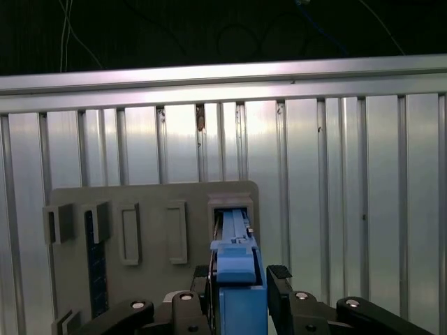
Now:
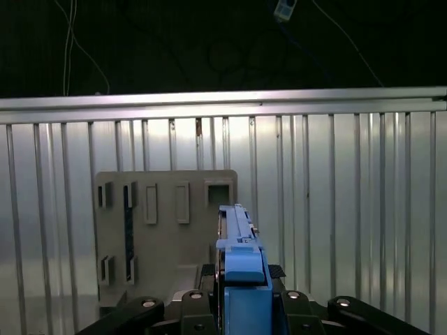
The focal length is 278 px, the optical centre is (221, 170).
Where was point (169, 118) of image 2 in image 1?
[156, 106]
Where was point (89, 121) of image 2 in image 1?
[41, 112]
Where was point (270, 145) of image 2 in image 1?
[308, 143]
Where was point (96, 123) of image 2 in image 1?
[51, 115]
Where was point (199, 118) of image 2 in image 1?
[201, 104]
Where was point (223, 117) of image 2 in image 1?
[237, 102]
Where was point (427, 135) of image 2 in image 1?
out of view
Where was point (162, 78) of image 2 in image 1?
hidden
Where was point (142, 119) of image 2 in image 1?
[116, 108]
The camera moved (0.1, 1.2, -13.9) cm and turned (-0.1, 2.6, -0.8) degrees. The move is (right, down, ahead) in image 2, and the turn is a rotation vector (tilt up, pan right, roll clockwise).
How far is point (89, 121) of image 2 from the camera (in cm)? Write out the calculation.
In image 1: (41, 112)
Lens distortion: small
Without the rotation = (41, 112) rotated by (0.1, -2.6, 0.8) degrees = (23, 107)
Shift in x = 23 - 89 = -66 px
Pixels from centre = 23 - 221 = -198 px
Depth = (focal length * move right - pixels from centre * move ahead) / shift = (278 * 0.1 - (-198) * (-13.9)) / (-66) = (27.8 - 2752.2) / (-66) = -2724.4 / (-66) = 41.3 cm
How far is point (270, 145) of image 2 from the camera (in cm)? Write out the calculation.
In image 1: (308, 143)
Lens distortion: small
Without the rotation = (308, 143) rotated by (0.1, -2.6, 0.8) degrees = (295, 144)
Shift in x = 295 - 270 = 25 px
Pixels from centre = 295 - 221 = 74 px
Depth = (focal length * move right - pixels from centre * move ahead) / shift = (278 * 0.1 - 74 * (-13.9)) / 25 = (27.8 - (-1028.6)) / 25 = 1056.4 / 25 = 42.3 cm
